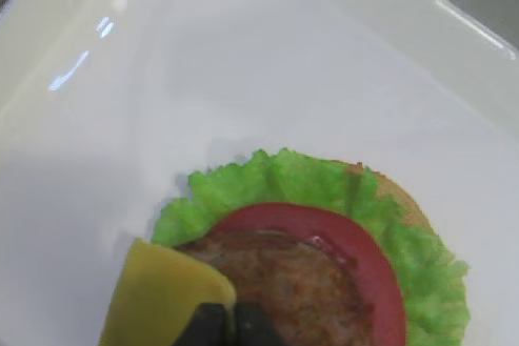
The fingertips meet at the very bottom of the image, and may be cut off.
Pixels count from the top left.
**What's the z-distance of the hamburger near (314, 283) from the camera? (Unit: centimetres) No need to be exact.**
The camera is 16 centimetres from the hamburger near (314, 283).

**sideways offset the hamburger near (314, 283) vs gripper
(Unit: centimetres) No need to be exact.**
3 centimetres to the right.

